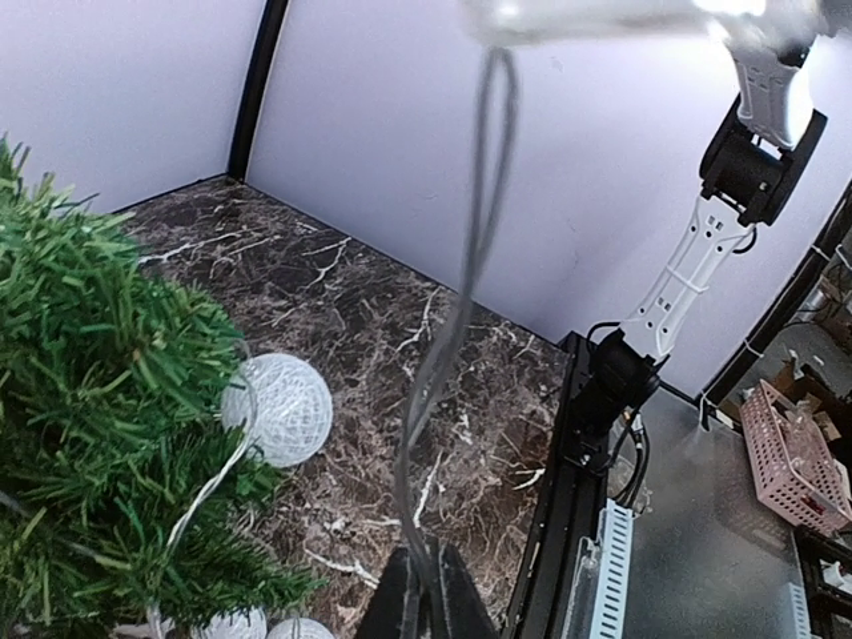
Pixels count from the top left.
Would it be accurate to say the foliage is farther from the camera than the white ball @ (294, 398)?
no

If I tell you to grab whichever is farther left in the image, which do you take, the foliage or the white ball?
the foliage

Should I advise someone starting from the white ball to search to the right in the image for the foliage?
no

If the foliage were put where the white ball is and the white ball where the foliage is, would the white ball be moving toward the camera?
yes

